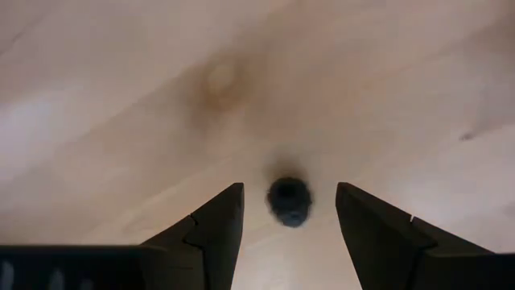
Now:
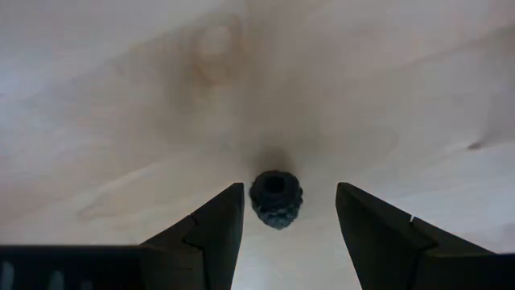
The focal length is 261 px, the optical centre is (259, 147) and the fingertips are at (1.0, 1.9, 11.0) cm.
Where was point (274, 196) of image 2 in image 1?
[287, 199]
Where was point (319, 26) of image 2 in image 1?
[316, 48]
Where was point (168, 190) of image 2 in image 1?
[196, 202]
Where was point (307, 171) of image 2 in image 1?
[316, 174]
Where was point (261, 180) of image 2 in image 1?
[276, 187]
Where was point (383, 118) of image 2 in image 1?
[381, 121]
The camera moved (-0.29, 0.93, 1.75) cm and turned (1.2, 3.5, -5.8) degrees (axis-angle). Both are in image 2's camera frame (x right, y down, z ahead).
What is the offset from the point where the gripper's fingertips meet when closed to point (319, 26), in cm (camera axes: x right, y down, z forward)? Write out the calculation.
Same point in image 1: (316, 48)
Lens distortion: small
With the camera's turn undone = (316, 48) rotated by (-1.2, -3.5, 5.8) degrees = (308, 61)
Disparity in y = 61 - 26 = 35 px
Pixels from centre = 61 - 147 = -86 px
Depth = (focal length × move down - pixels from centre × move ahead) / disparity = (261 × 0.93 - (-86) × 1.75) / 35 = (242.73 - (-150.5)) / 35 = 393.23 / 35 = 11.2 cm
Right of the camera = (x - centre x) × depth / focal length = (319 - 259) × 11.2 / 261 = 2.6 cm
Down from the camera = (y - centre y) × depth / focal length = (26 - 147) × 11.2 / 261 = -5.2 cm
From the fingertips = (right, down, depth) - fingertips = (2.6, -5.2, 11.2) - (1.0, 1.9, 11.0) = (1.6, -7.1, 0.2) cm
Between the fingers? no
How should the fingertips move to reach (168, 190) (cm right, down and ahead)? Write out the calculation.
Same point in image 1: (196, 202)
Lens distortion: small
With the camera's turn undone = (196, 202) rotated by (-1.2, -3.5, 5.8) degrees = (173, 201)
Disparity in y = 201 - 190 = 11 px
Pixels from centre = 201 - 147 = 54 px
Depth = (focal length × move down - pixels from centre × move ahead) / disparity = (261 × 0.93 - 54 × 1.75) / 11 = (242.73 - 94.5) / 11 = 148.23 / 11 = 13.5 cm
Right of the camera = (x - centre x) × depth / focal length = (168 - 259) × 13.5 / 261 = -4.7 cm
Down from the camera = (y - centre y) × depth / focal length = (190 - 147) × 13.5 / 261 = 2.2 cm
From the fingertips = (right, down, depth) - fingertips = (-4.7, 2.2, 13.5) - (1.0, 1.9, 11.0) = (-5.7, 0.3, 2.5) cm
Between the fingers? no
